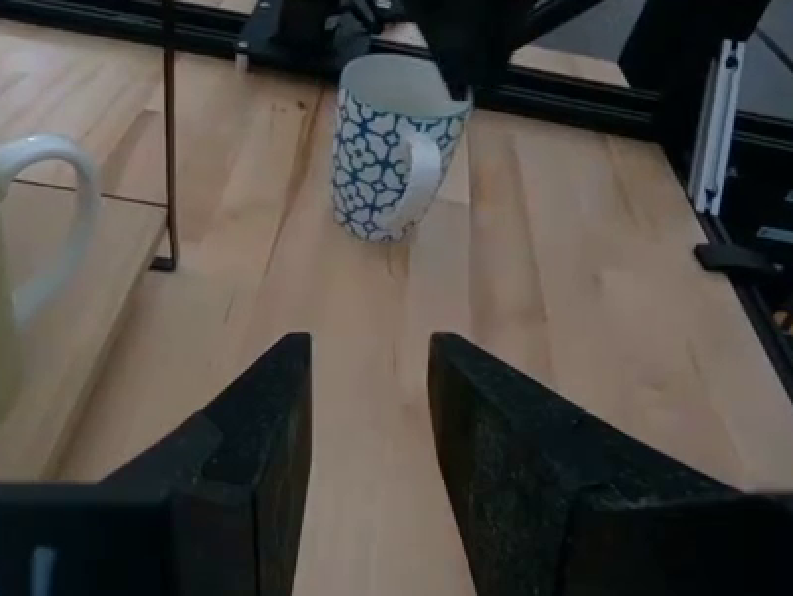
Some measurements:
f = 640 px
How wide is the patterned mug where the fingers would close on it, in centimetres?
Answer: about 7.6cm
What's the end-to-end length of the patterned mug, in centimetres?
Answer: about 12.7cm
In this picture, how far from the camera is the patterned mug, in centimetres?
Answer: about 39.1cm
